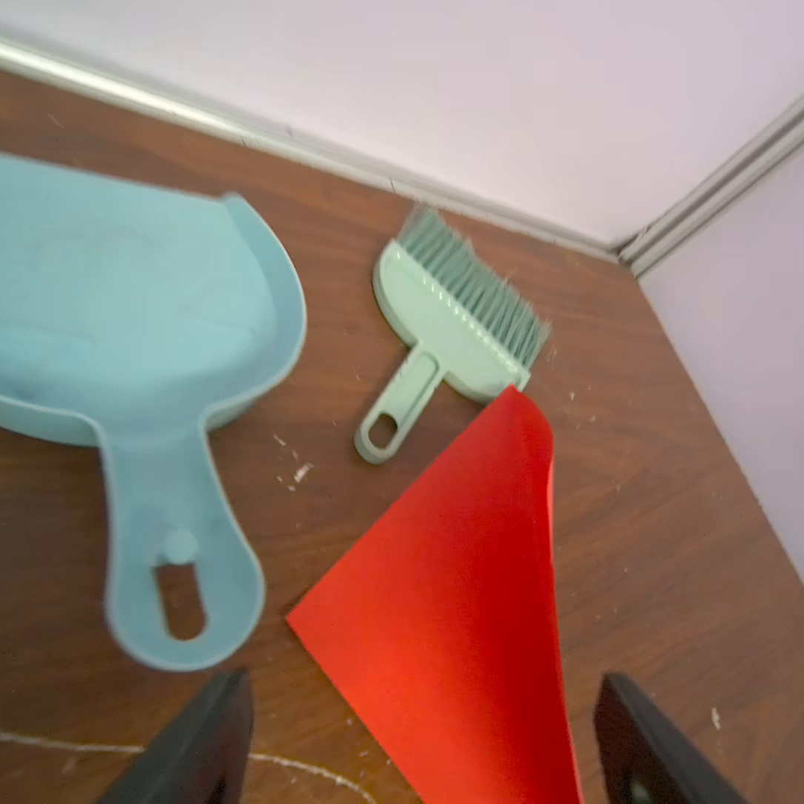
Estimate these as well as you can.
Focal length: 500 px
Which is the closer one to the gripper tips, the blue dustpan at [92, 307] or the orange paper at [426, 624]?

the orange paper

After going 520 mm forward, am I still short of the green brush? Return a boolean.

false

From the jaws, how far left or right is the green brush? A rough figure will do.

right: 34 mm

